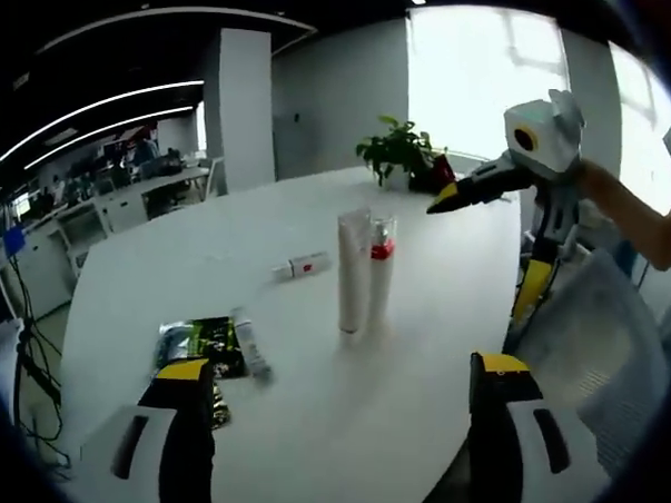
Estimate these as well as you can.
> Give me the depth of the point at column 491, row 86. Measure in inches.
I'd estimate 58.0 in.
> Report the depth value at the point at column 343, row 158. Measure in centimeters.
Roughly 297.0 cm.
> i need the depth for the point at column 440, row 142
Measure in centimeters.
Somewhere near 212.1 cm.
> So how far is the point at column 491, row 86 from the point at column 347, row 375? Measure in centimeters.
My estimate is 260.2 cm.
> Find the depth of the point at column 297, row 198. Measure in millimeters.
943 mm.
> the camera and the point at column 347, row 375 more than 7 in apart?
Yes
